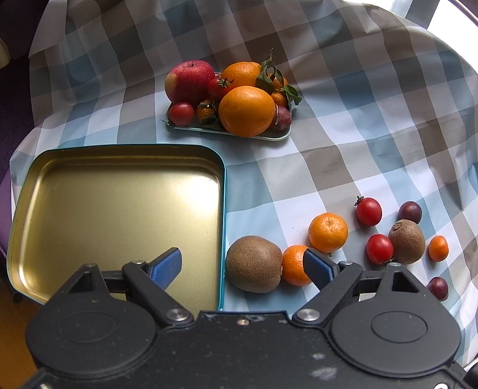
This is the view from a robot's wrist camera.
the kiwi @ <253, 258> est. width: 2.1 inches.
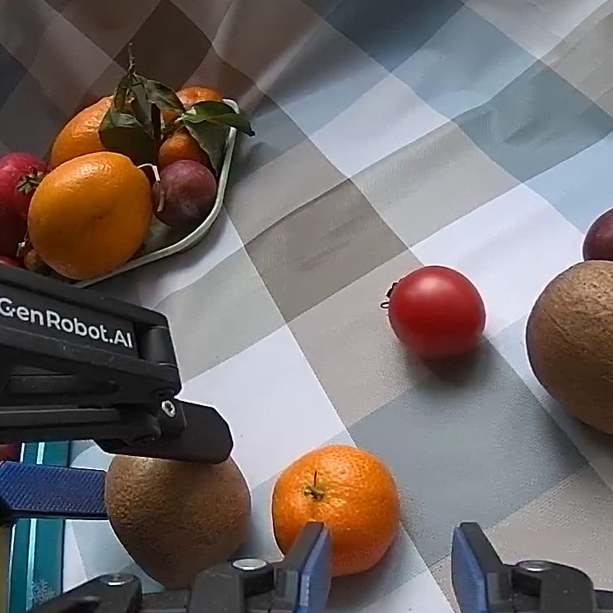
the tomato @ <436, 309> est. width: 1.2 inches.
